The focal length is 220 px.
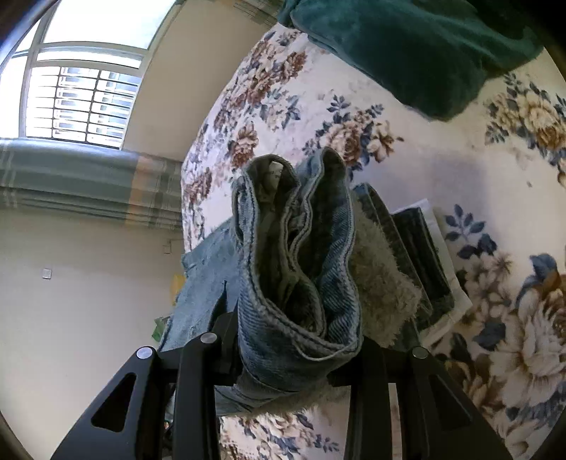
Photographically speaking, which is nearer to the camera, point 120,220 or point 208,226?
point 208,226

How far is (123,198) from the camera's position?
1565mm

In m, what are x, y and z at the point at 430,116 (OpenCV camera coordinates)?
(0.262, -0.219, 0.270)

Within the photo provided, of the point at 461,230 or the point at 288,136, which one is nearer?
the point at 461,230

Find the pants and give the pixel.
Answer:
(297, 268)

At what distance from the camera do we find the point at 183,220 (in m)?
1.310

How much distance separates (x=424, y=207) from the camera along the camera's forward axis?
0.934 feet

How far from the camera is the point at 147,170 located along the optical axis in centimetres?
149.9

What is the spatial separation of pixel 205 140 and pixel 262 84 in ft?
1.780

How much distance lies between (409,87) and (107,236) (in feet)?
7.990

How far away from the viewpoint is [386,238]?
189 mm

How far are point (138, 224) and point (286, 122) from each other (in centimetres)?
198.9

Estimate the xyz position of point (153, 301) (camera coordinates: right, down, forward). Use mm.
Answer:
(-1194, 567, 1707)

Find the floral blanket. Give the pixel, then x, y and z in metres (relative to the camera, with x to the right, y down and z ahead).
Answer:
(442, 170), at (0.258, -0.114, 0.267)

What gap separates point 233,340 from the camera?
0.079 meters

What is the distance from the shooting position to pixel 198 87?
1107mm

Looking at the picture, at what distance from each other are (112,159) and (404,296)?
6.394ft

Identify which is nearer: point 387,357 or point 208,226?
point 387,357

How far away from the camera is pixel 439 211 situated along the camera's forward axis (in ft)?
0.888
